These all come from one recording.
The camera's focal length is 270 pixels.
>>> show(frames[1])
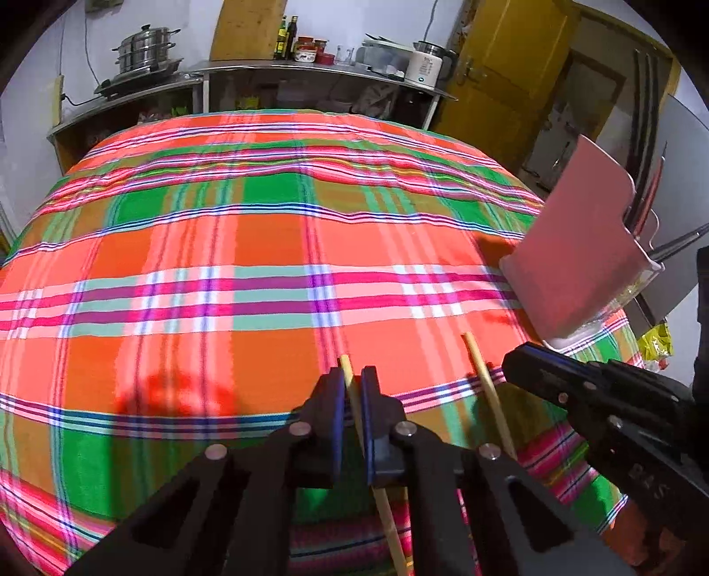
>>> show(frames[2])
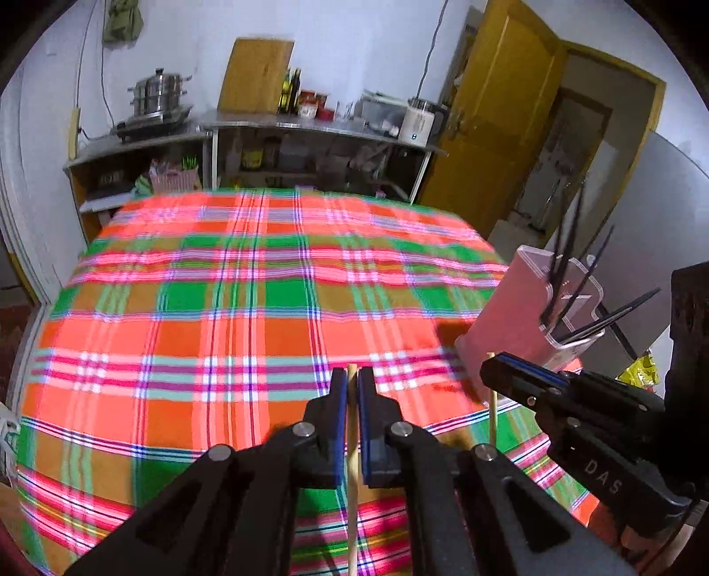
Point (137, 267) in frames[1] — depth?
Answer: 12.9 cm
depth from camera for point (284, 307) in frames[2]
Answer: 27.0 cm
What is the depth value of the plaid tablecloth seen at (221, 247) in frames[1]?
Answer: 15.0 cm
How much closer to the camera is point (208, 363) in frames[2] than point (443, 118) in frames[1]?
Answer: 91.5 cm
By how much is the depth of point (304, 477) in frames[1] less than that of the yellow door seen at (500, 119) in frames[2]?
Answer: 109.3 cm
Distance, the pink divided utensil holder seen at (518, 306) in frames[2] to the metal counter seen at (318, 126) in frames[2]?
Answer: 110.7 cm
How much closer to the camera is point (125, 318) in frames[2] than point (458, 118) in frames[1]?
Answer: 93.0 cm
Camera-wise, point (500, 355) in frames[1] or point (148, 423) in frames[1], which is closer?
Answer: Point (148, 423) in frames[1]
